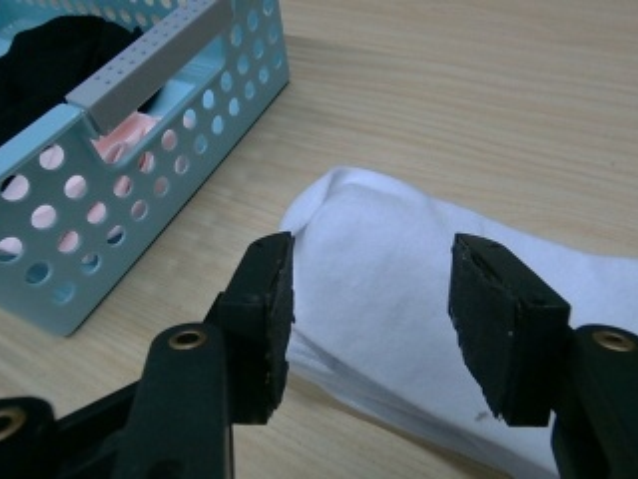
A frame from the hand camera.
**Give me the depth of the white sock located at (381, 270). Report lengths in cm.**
15.1 cm

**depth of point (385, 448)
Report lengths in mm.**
145 mm

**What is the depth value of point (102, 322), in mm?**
188 mm

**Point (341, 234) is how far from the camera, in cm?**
15.6 cm

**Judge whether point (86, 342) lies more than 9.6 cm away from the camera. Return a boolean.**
true

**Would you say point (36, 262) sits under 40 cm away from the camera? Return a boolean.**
true

